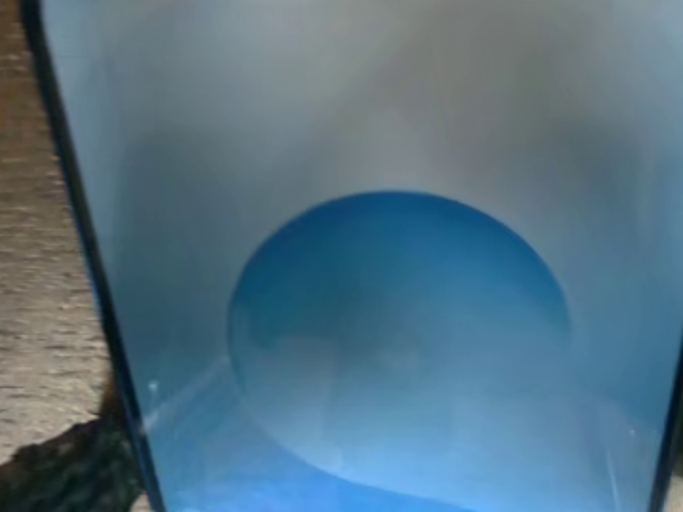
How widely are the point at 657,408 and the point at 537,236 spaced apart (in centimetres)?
3.2

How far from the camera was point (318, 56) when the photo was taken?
0.215 ft

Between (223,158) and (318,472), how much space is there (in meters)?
0.046

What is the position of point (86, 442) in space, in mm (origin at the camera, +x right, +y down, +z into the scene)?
(-34, 26, 91)

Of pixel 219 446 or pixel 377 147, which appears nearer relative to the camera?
pixel 377 147

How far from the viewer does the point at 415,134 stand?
0.068m

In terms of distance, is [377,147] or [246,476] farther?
[246,476]

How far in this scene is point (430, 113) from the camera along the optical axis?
66 mm

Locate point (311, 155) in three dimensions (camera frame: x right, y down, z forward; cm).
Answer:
(-0.3, -1.1, 7.0)

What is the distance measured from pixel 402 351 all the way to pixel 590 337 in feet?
0.079

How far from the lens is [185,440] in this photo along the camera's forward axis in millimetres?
91

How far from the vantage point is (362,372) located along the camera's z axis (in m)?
0.081

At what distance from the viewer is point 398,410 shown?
3.28 inches

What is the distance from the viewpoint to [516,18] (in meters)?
0.061

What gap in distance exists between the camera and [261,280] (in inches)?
3.08

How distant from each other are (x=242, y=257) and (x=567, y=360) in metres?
0.043

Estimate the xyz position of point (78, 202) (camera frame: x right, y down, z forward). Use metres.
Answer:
(-0.031, -0.006, 0.079)

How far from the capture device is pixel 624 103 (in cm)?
6.3

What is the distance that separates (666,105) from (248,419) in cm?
6.6

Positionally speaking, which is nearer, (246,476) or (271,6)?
(271,6)
